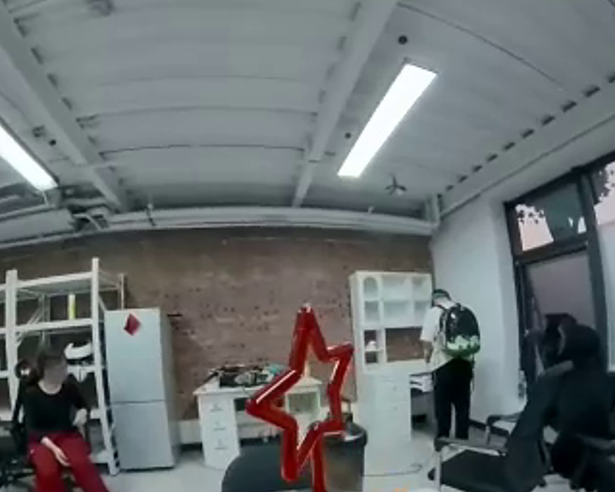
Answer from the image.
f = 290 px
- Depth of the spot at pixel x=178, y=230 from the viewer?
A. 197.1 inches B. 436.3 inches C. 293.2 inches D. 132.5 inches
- D
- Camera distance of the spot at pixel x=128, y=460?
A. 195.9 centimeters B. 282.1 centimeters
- A
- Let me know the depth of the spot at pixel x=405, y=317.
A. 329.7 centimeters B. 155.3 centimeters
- A
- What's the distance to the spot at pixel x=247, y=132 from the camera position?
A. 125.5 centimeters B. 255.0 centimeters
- B
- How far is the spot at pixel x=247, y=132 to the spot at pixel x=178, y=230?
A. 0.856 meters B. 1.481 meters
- B
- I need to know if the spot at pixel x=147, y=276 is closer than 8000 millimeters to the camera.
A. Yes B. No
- A
